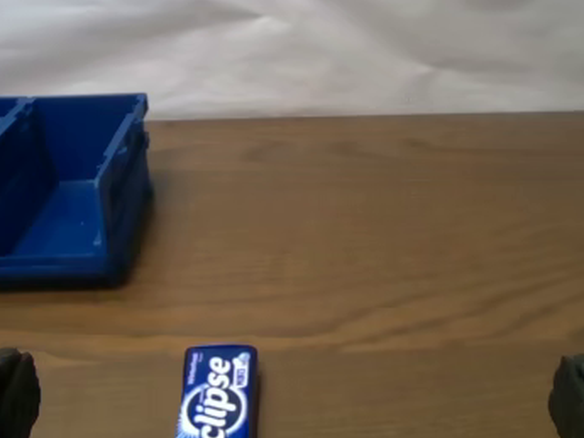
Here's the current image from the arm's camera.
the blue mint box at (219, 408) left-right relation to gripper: left
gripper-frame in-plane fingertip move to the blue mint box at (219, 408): left by 1.6 inches / down by 5.7 inches
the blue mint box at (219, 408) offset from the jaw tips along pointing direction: 4.2 inches
